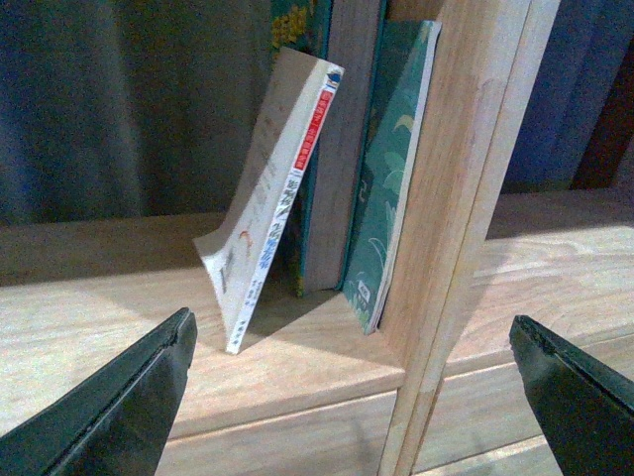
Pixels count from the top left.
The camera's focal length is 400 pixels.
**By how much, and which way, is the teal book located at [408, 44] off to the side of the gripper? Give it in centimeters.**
Right: 4.6cm

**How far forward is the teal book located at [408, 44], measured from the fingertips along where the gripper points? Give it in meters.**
0.186m

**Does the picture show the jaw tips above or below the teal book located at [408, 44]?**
Below

